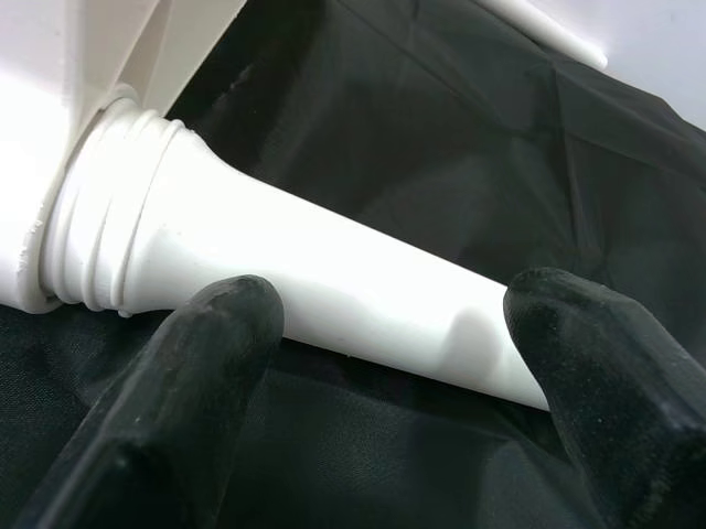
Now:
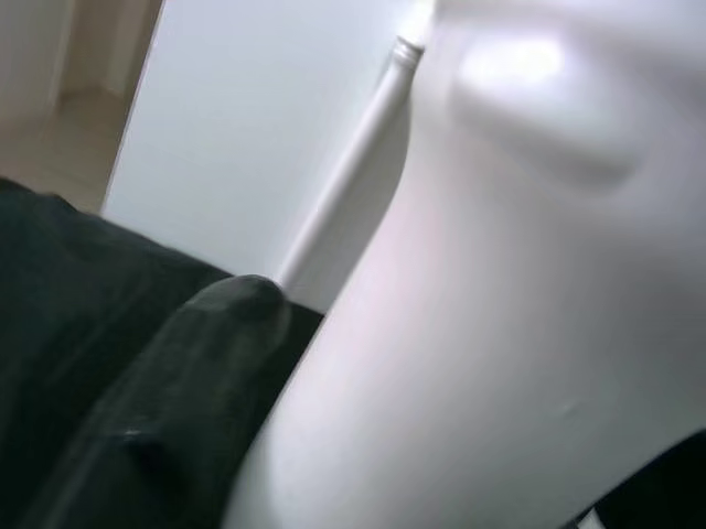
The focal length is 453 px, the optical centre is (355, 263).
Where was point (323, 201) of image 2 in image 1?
out of view
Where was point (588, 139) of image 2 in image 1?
out of view
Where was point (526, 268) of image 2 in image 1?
out of view
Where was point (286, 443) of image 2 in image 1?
out of view
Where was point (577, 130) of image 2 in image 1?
out of view
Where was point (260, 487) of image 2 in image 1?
out of view
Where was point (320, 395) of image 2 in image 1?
out of view
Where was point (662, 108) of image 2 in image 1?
out of view
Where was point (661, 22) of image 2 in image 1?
out of view
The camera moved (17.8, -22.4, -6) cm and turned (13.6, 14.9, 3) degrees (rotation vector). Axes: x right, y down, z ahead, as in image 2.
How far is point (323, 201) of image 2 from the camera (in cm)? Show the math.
In image 1: out of view, so can't triangulate
Estimated depth ≈ 61.9 cm
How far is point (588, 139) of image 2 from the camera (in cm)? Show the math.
In image 1: out of view, so can't triangulate
Estimated depth ≈ 4.5 cm
